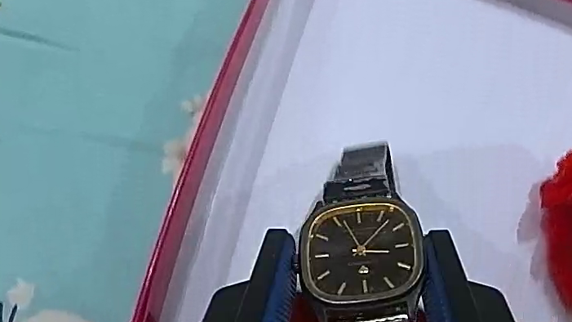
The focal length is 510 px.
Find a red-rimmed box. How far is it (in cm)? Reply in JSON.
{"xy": [382, 23], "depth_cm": 20.7}
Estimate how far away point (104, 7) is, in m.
0.179
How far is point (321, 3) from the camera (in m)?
0.204
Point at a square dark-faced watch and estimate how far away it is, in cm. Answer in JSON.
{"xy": [360, 241], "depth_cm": 11.5}
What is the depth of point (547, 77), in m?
0.214
